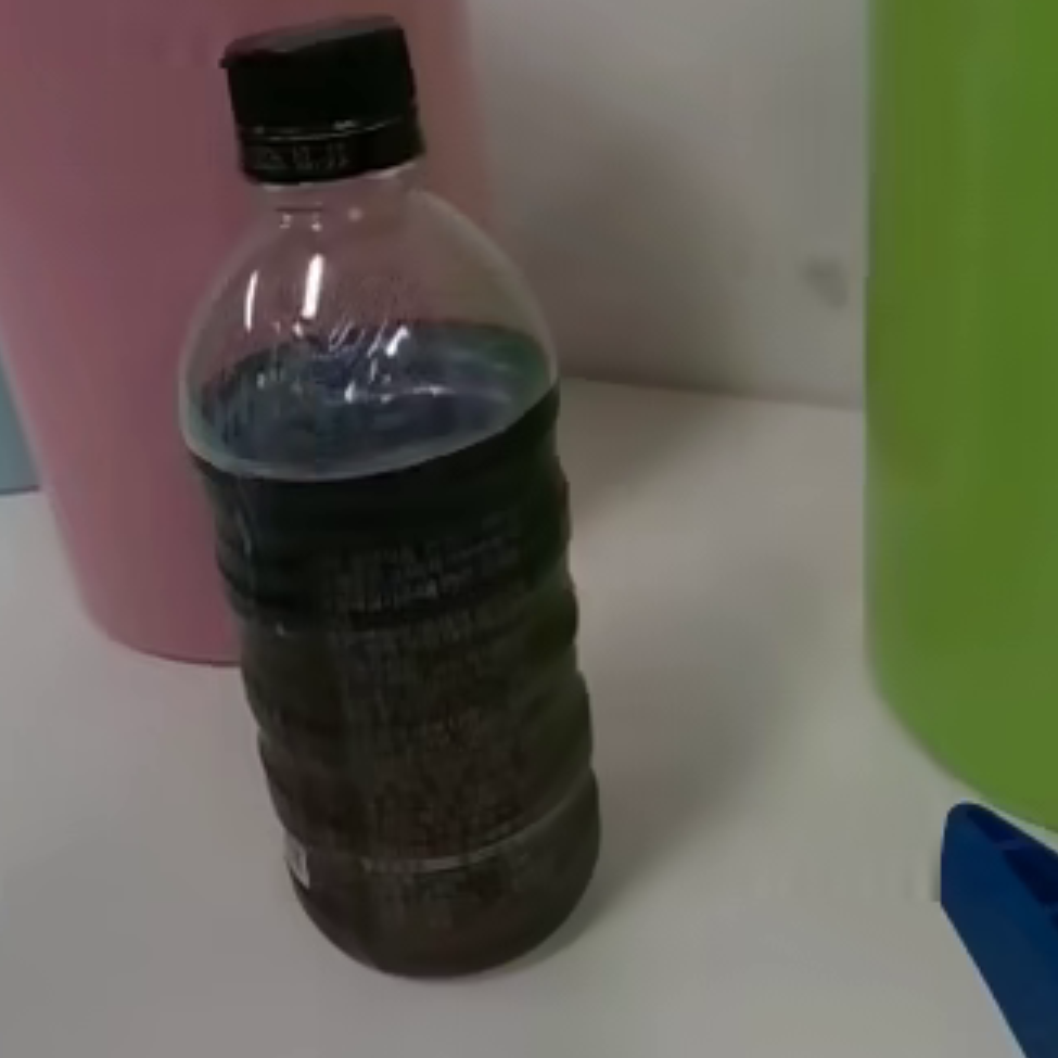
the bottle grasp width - 6.1 centimetres
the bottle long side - 18.2 centimetres
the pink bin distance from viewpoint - 28.2 centimetres
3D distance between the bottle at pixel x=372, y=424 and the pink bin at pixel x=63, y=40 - 13.7 centimetres
